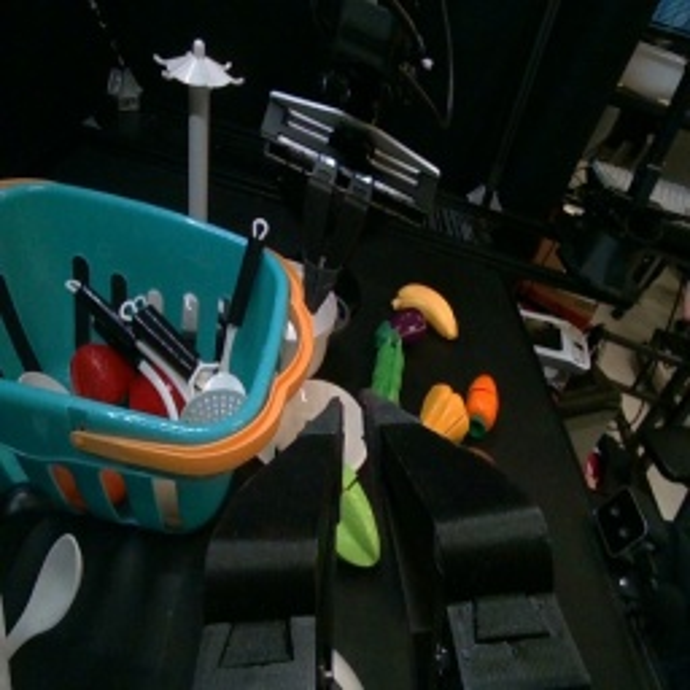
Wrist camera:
Depth comparison between the spot at pixel (386, 270) and the spot at pixel (130, 268): which is farther?
spot at pixel (386, 270)
distance camera the spot at pixel (580, 497)
Answer in mm.
458
closest to cam between the spot at pixel (502, 567) and the spot at pixel (160, 432)?
spot at pixel (502, 567)
Has the spot at pixel (154, 101) got more than 400 mm of space between it and the camera? Write 1 for yes and 0 for no.
1
